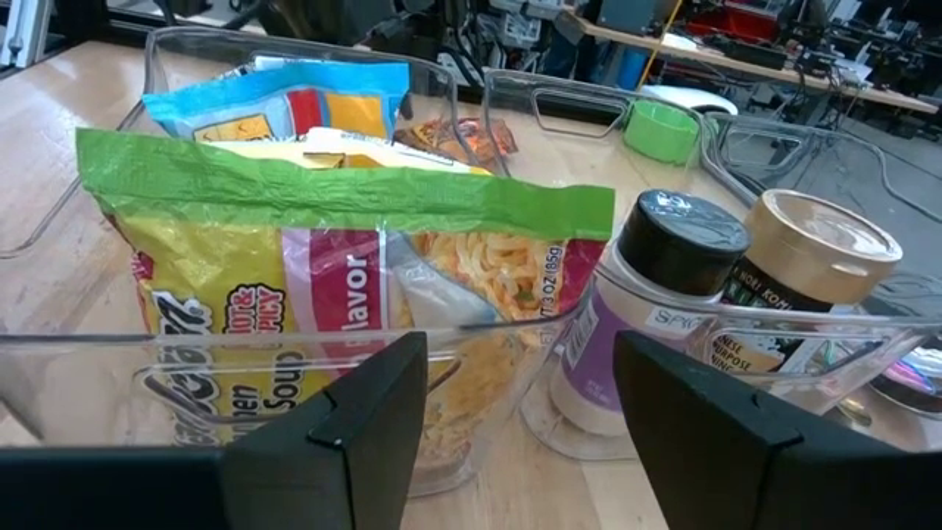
### In this wrist-cam shot, is the packet at (267, 103) on the left or the right side of the fingers?
left

### How far forward until the jaws are level with the packet at (267, 103) (cm)? Number only.
15.0

